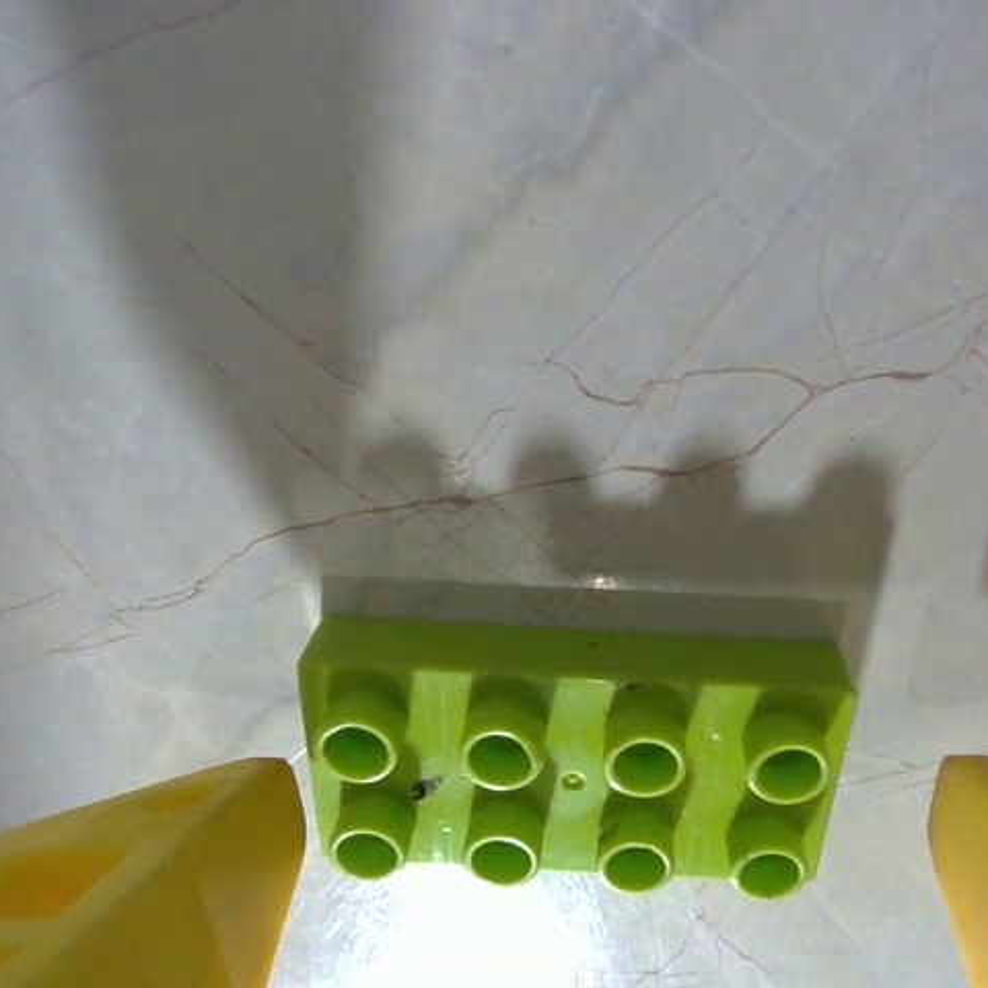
Viewed through the wrist-mounted camera, the lime green eight-stud brick located at (579, 752) is displaced vertically from the gripper's boresight by 0.004 m up.
The off-center distance of the lime green eight-stud brick located at (579, 752) from the gripper centerline is 0.004 m to the left.
The camera is separated from the lime green eight-stud brick located at (579, 752) by 0.095 m.
